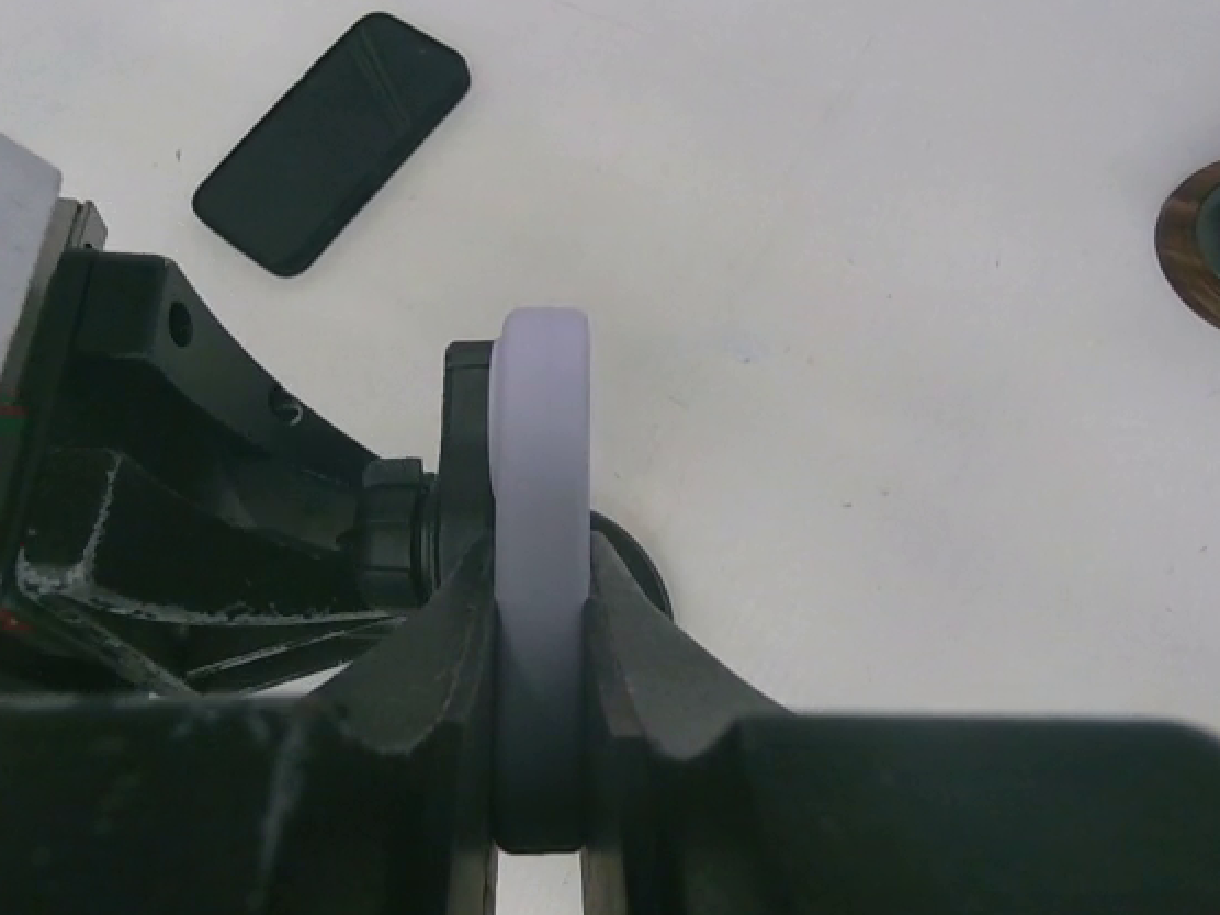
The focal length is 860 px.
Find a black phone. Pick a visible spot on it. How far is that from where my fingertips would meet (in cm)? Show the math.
Where the fingertips would meet: at (541, 549), depth ~ 14.9 cm
Black phone: at (290, 185), depth ~ 43.0 cm
Ahead = object depth - fingertip depth = 43.0 - 14.9 = 28.1 cm
Right of the fingertips ~ -12.9 cm
Down from the fingertips ~ -15.0 cm
Distance = sqrt(ahead**2 + right**2 + down**2) = sqrt(28.1**2 + (-12.9)**2 + (-15.0)**2) = 34.4 cm
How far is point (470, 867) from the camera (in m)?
0.077
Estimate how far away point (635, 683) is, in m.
0.082
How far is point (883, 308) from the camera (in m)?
0.389
